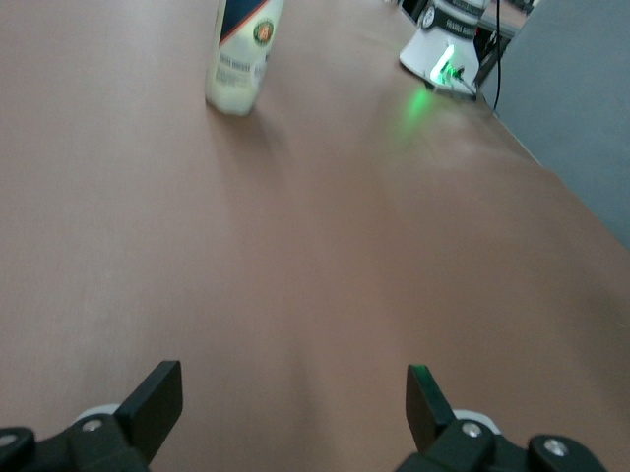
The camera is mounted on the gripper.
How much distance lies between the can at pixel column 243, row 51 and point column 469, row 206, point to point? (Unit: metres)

0.396 m.

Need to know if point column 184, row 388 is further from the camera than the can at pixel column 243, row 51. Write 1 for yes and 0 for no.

0

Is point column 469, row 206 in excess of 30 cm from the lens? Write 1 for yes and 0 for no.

1

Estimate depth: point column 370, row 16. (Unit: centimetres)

118.5 cm.

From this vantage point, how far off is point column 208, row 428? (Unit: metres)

0.260 m.

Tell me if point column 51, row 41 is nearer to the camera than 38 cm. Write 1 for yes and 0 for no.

0

